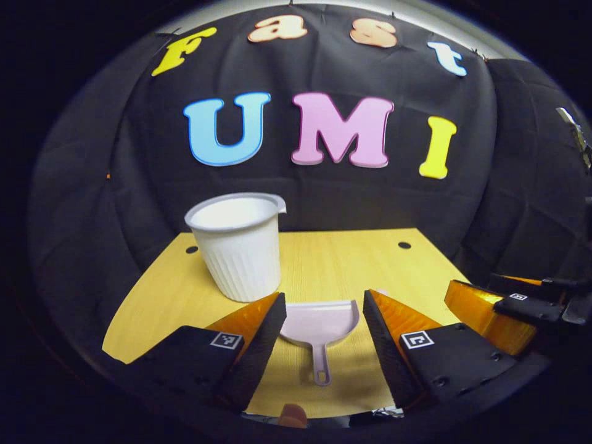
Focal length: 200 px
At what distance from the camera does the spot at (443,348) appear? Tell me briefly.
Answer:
The depth of the spot at (443,348) is 50 mm.
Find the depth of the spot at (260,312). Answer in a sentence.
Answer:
By my estimate, the spot at (260,312) is 119 mm from the camera.
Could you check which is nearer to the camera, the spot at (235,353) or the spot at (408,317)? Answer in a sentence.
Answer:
In the comparison between the spot at (235,353) and the spot at (408,317), the closer to the camera is the spot at (235,353).
